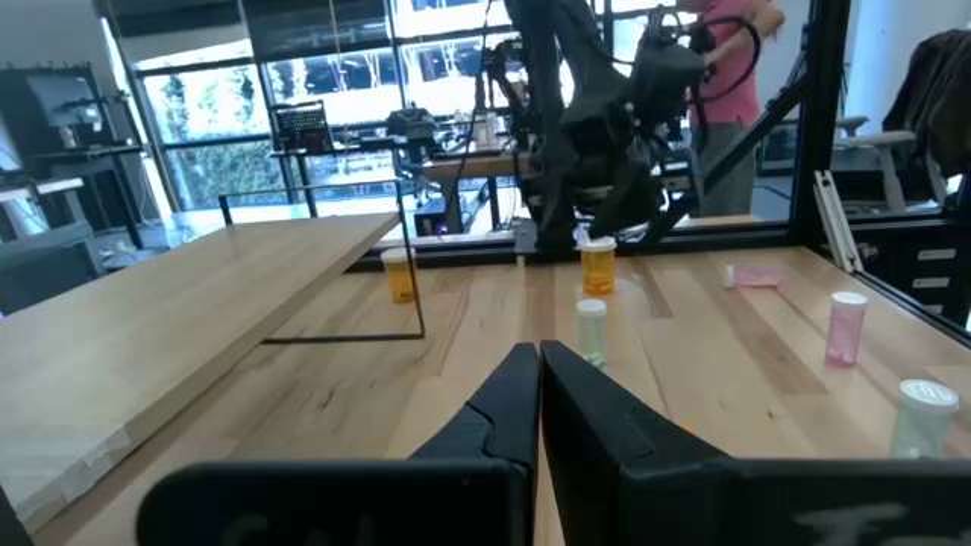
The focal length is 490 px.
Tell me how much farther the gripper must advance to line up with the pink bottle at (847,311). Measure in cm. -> 28.1 cm in the pointing direction.
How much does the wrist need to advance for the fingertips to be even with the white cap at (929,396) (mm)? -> 149 mm in the pointing direction.
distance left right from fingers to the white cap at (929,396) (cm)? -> From here, 24.7 cm to the right.
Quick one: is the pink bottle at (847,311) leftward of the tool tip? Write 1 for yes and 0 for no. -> 0
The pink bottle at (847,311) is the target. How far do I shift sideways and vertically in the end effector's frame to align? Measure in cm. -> It's 29.0 cm to the right and 11.2 cm down.
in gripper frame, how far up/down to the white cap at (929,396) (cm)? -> The gripper's vertical error to the white cap at (929,396), expressed in its own frame, is 10.8 cm down.
